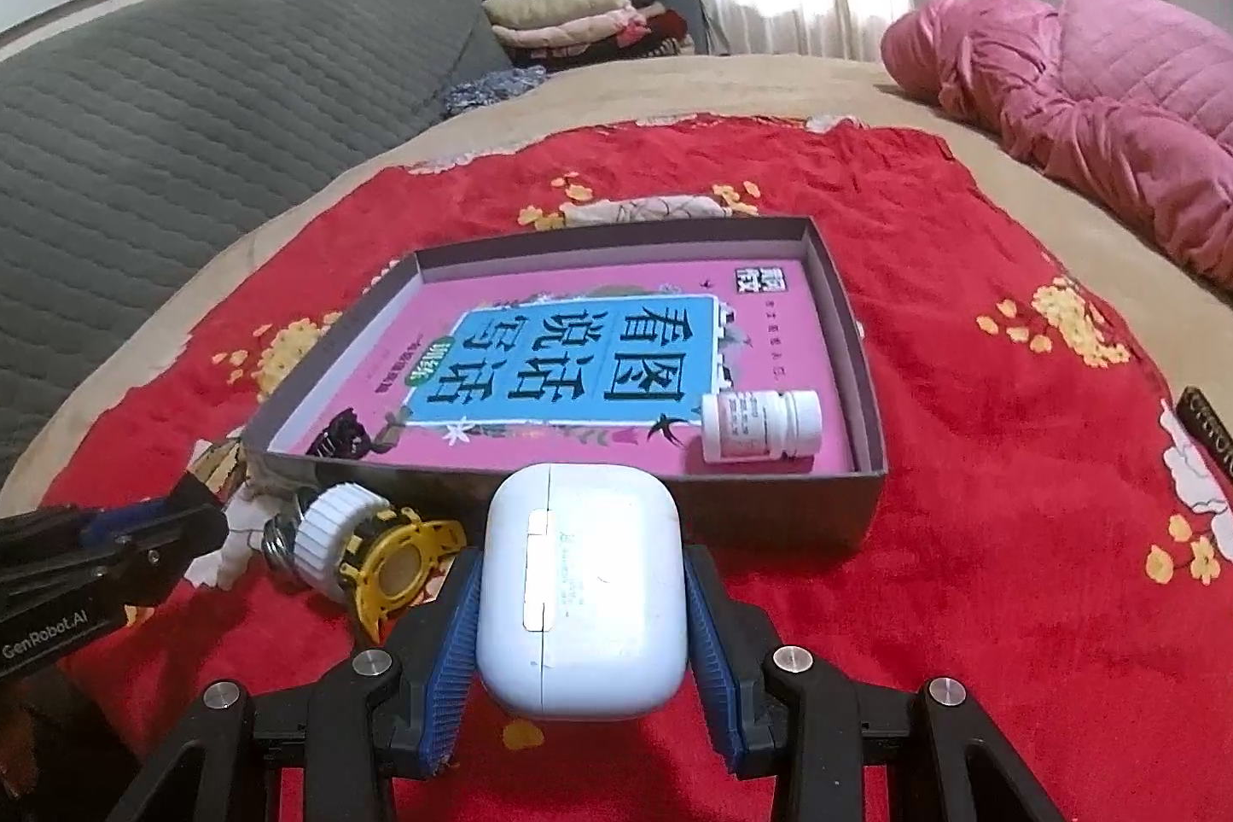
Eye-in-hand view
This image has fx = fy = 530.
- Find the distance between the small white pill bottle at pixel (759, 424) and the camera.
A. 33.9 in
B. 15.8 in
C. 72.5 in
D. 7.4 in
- D.
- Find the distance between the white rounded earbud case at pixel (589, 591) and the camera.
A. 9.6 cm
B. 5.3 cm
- A.
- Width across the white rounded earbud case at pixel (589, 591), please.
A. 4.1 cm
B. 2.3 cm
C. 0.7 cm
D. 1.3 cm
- A.
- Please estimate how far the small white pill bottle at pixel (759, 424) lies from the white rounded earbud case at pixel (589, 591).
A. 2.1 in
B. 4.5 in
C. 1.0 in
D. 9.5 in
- B.
